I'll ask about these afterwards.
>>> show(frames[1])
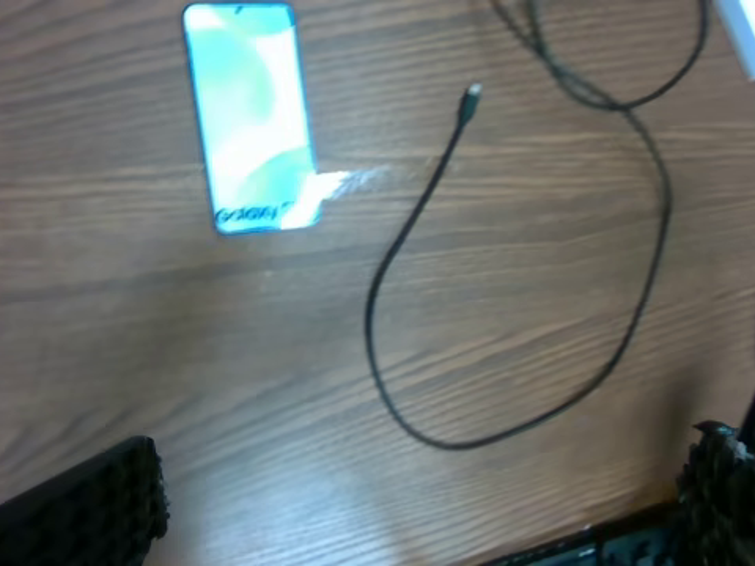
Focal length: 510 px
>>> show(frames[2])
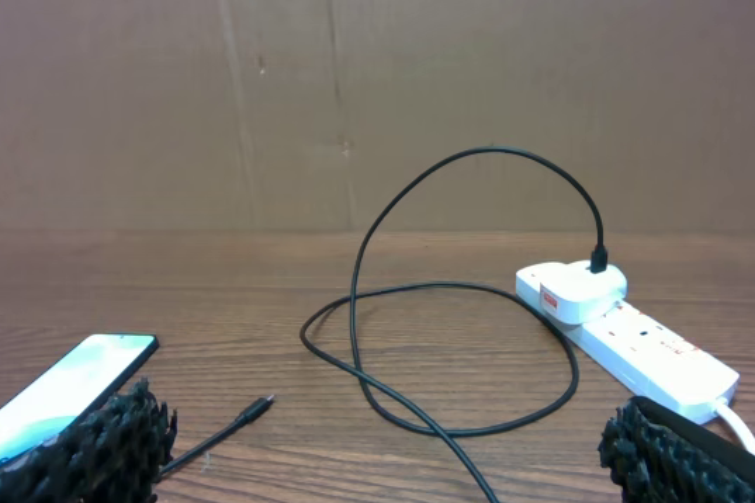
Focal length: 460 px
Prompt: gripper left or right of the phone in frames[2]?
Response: right

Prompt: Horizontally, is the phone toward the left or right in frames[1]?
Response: left

